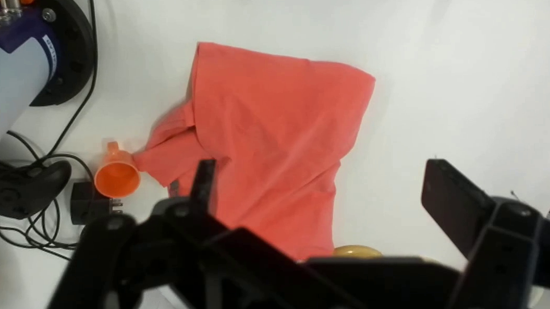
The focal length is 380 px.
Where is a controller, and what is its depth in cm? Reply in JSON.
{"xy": [16, 189], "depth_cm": 49.6}
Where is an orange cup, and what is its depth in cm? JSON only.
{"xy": [118, 181], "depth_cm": 52.3}
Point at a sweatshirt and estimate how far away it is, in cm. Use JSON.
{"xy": [273, 122], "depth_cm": 49.8}
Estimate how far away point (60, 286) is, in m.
0.086
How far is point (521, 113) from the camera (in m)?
0.577
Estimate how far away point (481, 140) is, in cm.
59.5
